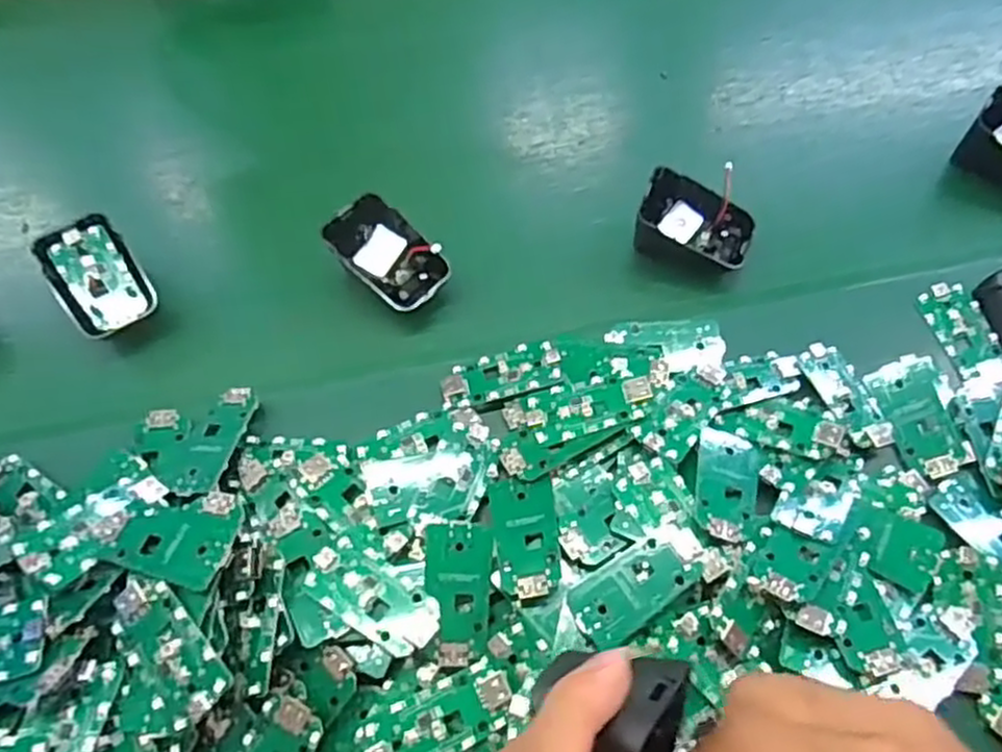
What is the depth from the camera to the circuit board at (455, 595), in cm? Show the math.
Edges: (458, 522), (458, 667)
True span parallel to the image plane ≈ 6.6 cm
Span in pixels = 667 − 522 = 145 px
Focal length ≈ 750 px
Distance = focal length × true span / span in pixels = 750 × 6.6 / 145 = 34.1 cm
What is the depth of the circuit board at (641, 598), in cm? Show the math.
Edges: (588, 647), (700, 565)
True span parallel to the image plane ≈ 6.3 cm
Span in pixels = √((700 − 588)² + (647 − 565)²) = 139 px
Distance = focal length × true span / span in pixels = 750 × 6.3 / 139 = 34.0 cm
